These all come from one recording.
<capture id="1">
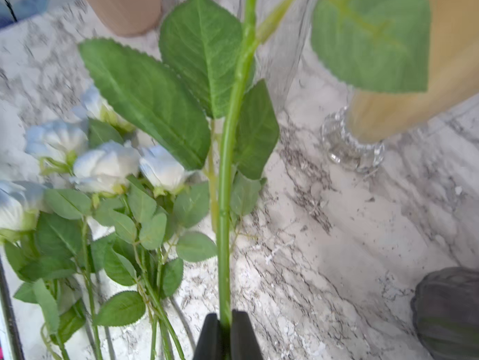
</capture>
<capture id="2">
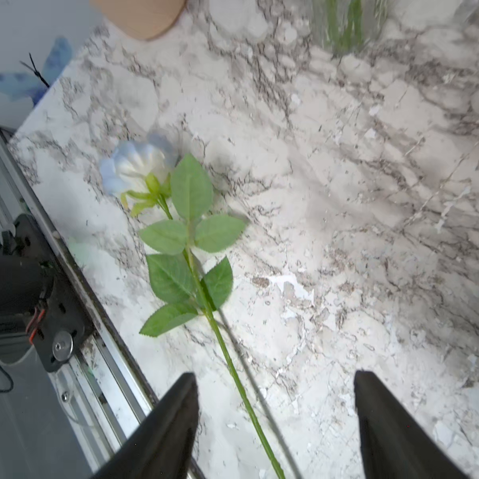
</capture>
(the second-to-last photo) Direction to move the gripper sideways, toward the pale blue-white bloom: left.
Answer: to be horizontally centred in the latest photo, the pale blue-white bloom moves right.
